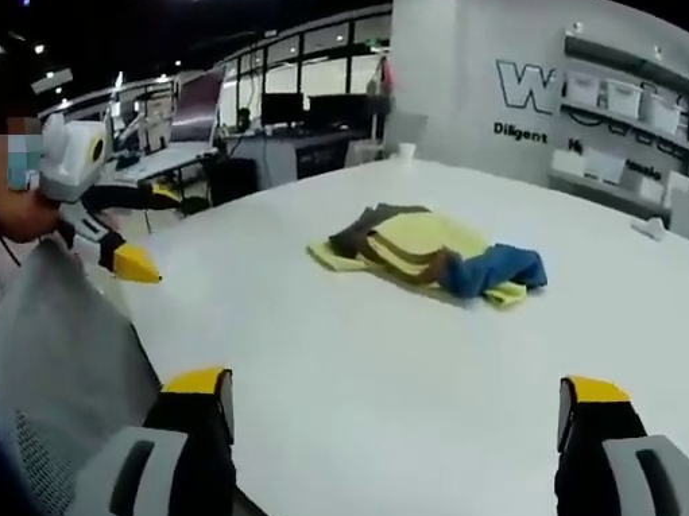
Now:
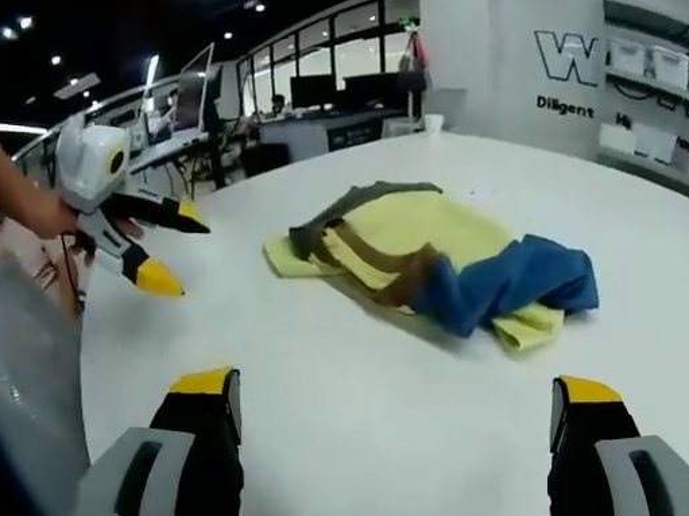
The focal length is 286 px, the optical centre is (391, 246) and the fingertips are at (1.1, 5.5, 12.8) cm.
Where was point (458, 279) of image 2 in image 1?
[466, 267]
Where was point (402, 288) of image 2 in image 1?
[431, 274]
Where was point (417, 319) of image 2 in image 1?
[437, 291]
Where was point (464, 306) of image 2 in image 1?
[472, 281]
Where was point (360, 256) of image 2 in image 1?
[396, 255]
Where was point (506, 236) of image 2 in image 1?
[484, 243]
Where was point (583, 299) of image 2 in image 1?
[536, 279]
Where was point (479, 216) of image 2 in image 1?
[465, 229]
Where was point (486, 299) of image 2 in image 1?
[481, 277]
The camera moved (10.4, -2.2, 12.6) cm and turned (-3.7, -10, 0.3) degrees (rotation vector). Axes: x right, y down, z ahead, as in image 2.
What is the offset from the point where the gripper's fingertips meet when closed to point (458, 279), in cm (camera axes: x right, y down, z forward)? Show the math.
In image 1: (466, 267)
Lens distortion: small
Without the rotation = (466, 267) rotated by (3.7, 10, -0.3) degrees = (522, 249)
Disparity in x = 522 - 458 = 64 px
Pixels from centre = 522 - 391 = 131 px
Depth = (focal length * move right - pixels from centre * move ahead) / disparity = (286 * 10.4 - 131 * 12.6) / 64 = (2974.4 - 1650.6) / 64 = 1323.8 / 64 = 20.7 cm
Right of the camera: about 5.0 cm
Down from the camera: about 2.4 cm
Offset = (right, down, depth) - fingertips = (5.0, 2.4, 20.7) - (1.1, 5.5, 12.8) = (3.9, -3.1, 7.9) cm
Between the fingers? no
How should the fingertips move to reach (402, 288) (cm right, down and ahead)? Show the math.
In image 1: (431, 274)
Lens distortion: small
Without the rotation = (431, 274) rotated by (3.7, 10, -0.3) degrees = (484, 256)
Disparity in x = 484 - 402 = 82 px
Pixels from centre = 484 - 391 = 93 px
Depth = (focal length * move right - pixels from centre * move ahead) / disparity = (286 * 10.4 - 93 * 12.6) / 82 = (2974.4 - 1171.8) / 82 = 1802.6 / 82 = 22.0 cm
Right of the camera = (x - centre x) * depth / focal length = (402 - 391) * 22.0 / 286 = 0.8 cm
Down from the camera = (y - centre y) * depth / focal length = (288 - 246) * 22.0 / 286 = 3.2 cm
Offset = (right, down, depth) - fingertips = (0.8, 3.2, 22.0) - (1.1, 5.5, 12.8) = (-0.3, -2.3, 9.2) cm
Between the fingers? no
